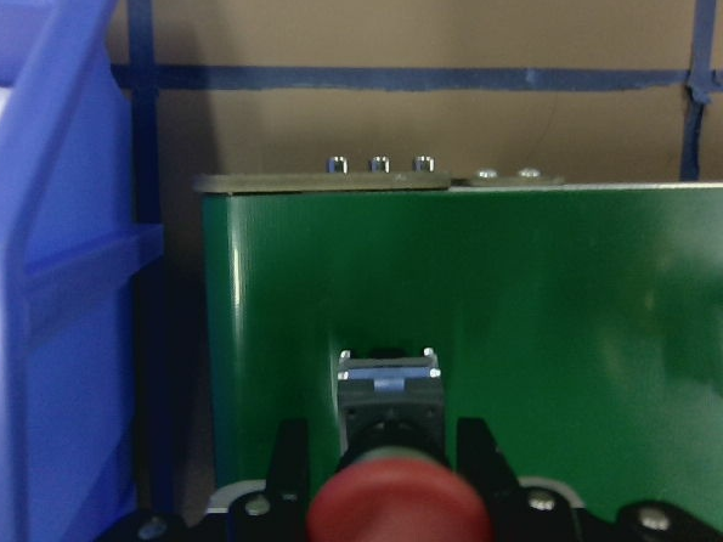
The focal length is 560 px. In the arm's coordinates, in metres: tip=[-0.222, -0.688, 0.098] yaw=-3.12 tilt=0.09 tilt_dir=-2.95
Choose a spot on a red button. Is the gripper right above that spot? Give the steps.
Red button: at (387, 500)
Spot straight below the gripper: (346, 357)
Gap right in the image ≈ -0.007 m (as if seen from straight overhead; perspective puts the point's pixel right of the landing spot)
Gap up in the image ≈ 0.014 m (as if seen from straight overhead; perspective puts the point's pixel below the landing spot)
Image right, in the arm's axes = (cos(yaw), sin(yaw)) = (cos(-3.12), sin(-3.12)) = (-1.000, -0.022)
Image up, in the arm's axes = (-sin(yaw), cos(yaw)) = (0.022, -1.000)
Move = gap right × image right + gap up × image up = -0.007 × (-1.000, -0.022) + 0.014 × (0.022, -1.000) = (0.007, -0.014) m
Target = tip + move = (-0.222, -0.688) + (0.007, -0.014) = (-0.215, -0.702) m
Length of the move = √(0.007² + (-0.014)²) = 0.016 m
Lined up (within 0.02 m)? 0.016 < 0.02, so yes
